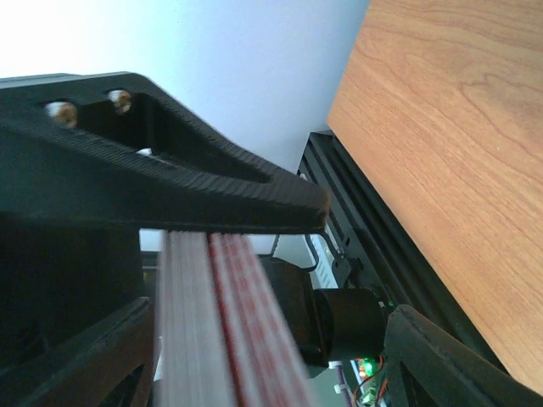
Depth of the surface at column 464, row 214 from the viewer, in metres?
approx. 0.232 metres
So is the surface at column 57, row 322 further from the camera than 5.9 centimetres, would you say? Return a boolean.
true
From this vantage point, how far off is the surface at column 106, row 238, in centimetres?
approx. 11.9 centimetres
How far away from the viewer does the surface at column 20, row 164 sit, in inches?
approx. 2.4 inches
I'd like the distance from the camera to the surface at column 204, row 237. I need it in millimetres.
approx. 71 millimetres
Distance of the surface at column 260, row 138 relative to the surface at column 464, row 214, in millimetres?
approx. 341 millimetres
